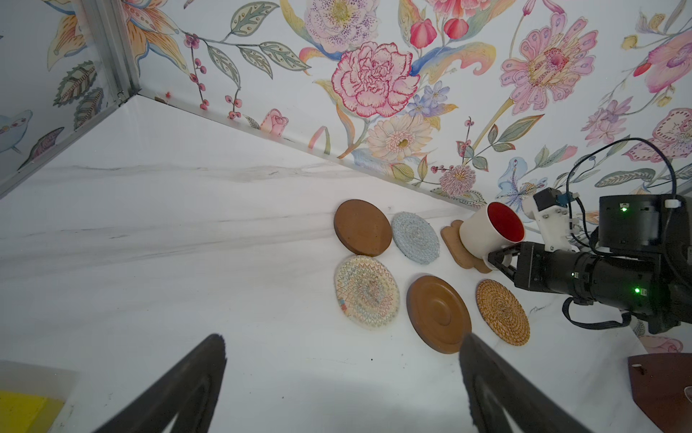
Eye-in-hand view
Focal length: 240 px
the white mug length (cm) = 11.1
